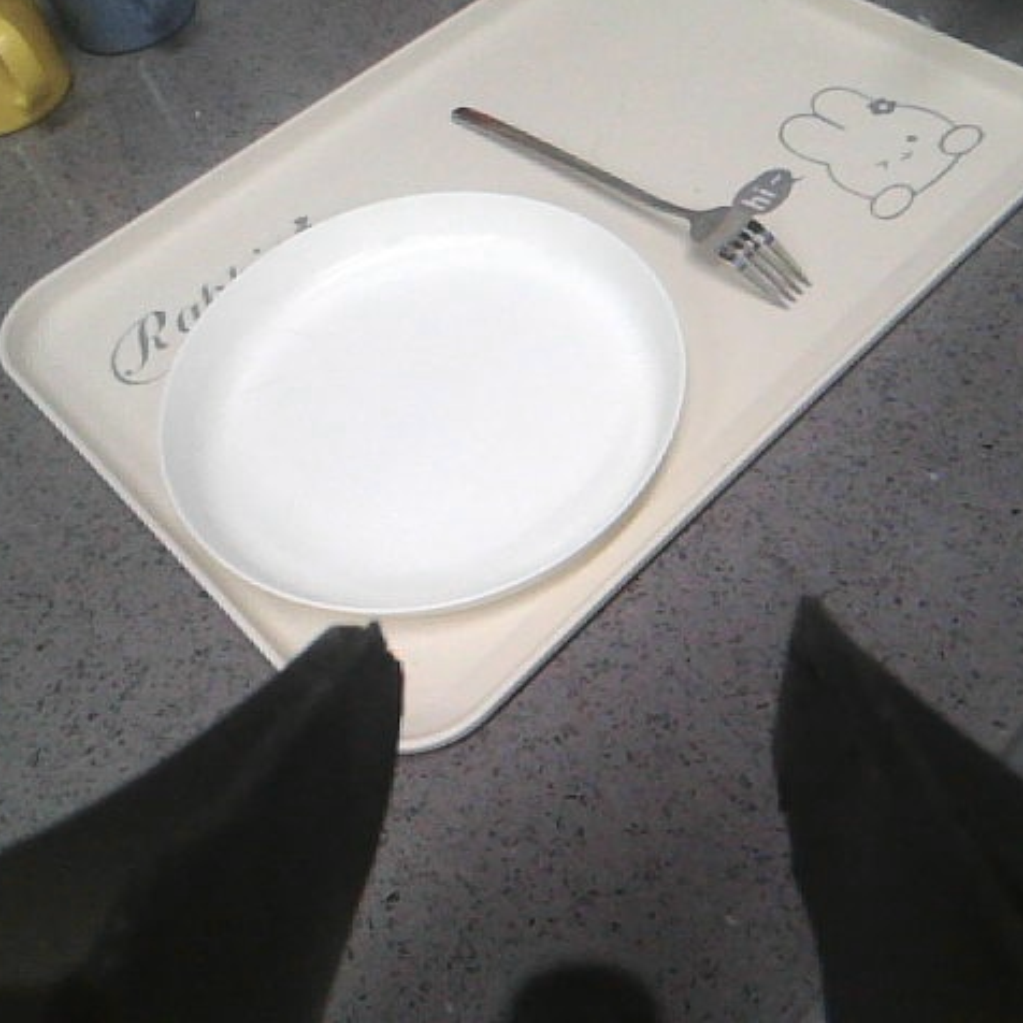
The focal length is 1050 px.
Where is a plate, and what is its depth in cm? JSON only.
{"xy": [422, 405], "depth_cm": 37.9}
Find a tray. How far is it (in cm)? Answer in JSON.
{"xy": [789, 104], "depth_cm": 46.0}
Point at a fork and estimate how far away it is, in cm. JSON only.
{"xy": [727, 233], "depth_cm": 39.8}
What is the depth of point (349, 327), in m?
0.405
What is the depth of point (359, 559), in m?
0.344
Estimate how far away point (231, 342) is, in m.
0.393
